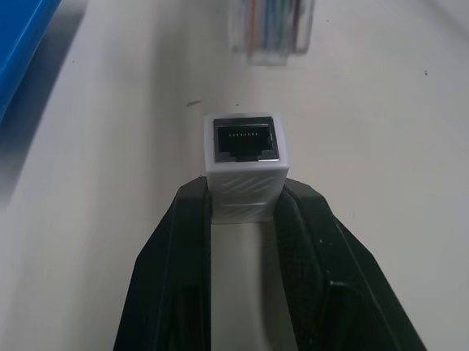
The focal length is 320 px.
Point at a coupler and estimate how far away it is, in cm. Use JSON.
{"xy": [245, 166], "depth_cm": 7.9}
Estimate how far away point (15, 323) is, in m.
0.087
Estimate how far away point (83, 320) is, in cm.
8.7
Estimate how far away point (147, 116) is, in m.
0.131
